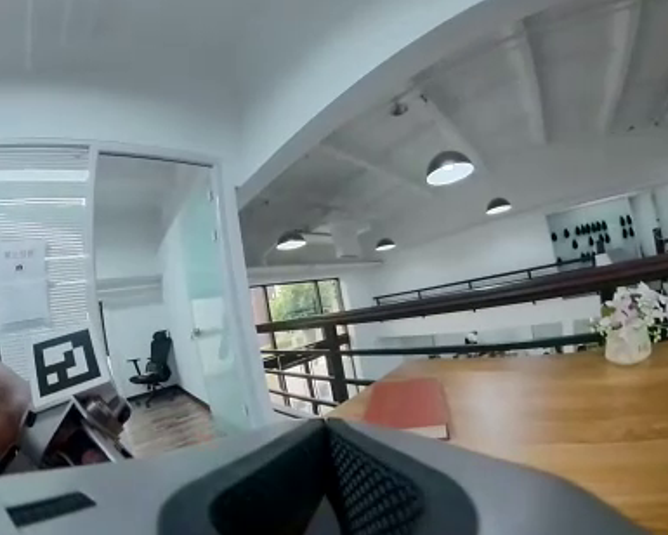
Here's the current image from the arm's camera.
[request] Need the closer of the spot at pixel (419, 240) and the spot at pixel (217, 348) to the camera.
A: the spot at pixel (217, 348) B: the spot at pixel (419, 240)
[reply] A
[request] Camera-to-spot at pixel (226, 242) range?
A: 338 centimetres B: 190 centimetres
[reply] B
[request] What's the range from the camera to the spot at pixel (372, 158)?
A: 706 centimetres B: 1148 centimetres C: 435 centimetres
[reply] C
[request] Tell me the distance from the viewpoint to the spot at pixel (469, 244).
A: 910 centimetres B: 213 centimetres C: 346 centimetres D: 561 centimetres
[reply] D
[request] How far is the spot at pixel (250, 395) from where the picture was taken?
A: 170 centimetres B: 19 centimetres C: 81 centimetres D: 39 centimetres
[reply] A
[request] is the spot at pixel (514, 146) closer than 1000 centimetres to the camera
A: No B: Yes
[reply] B
